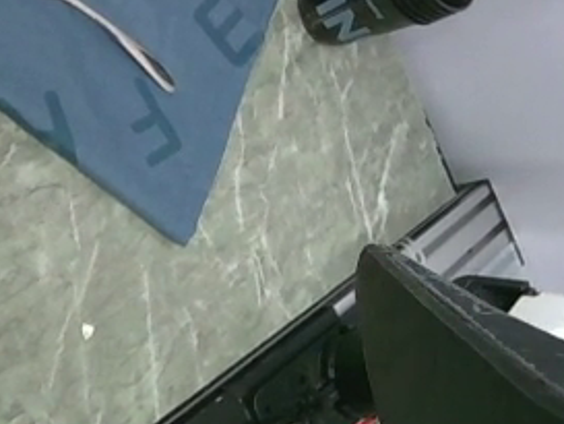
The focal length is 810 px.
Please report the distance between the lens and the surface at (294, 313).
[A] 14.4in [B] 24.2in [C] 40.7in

B

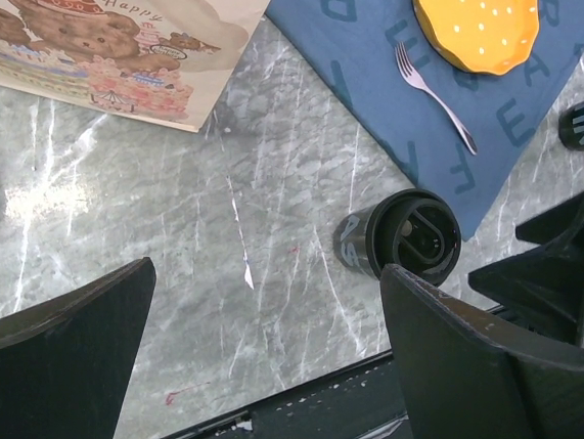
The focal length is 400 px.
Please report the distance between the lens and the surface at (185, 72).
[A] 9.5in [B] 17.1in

A

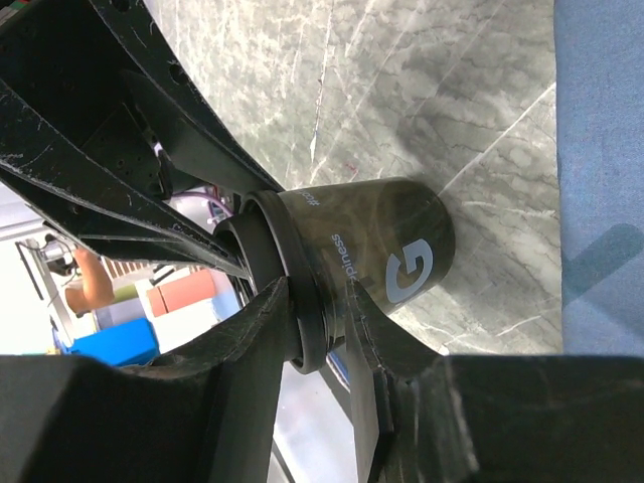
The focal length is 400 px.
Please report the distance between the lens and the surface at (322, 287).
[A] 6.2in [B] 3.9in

A

